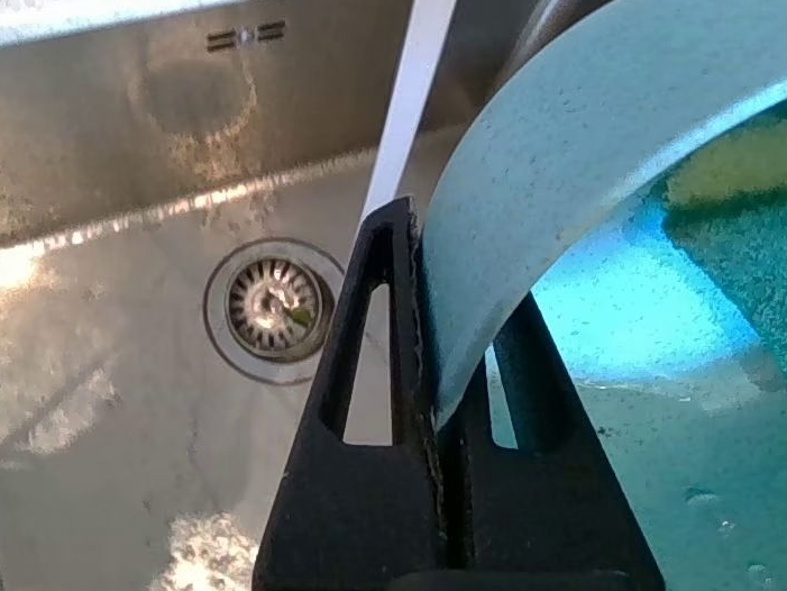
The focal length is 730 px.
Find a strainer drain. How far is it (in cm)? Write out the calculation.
Location: (275, 280)
Edge pixels: (247, 374), (287, 239)
Size in pixels = sqrt((287 - 247)^2 + (374 - 239)^2) = 141 px
True size: about 10.6 cm
Depth = focal length * true size / size in pixels = 730 * 10.6 / 141 = 54.9 cm
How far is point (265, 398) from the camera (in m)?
0.511
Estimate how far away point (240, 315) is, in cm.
52.7
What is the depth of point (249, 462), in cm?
49.2
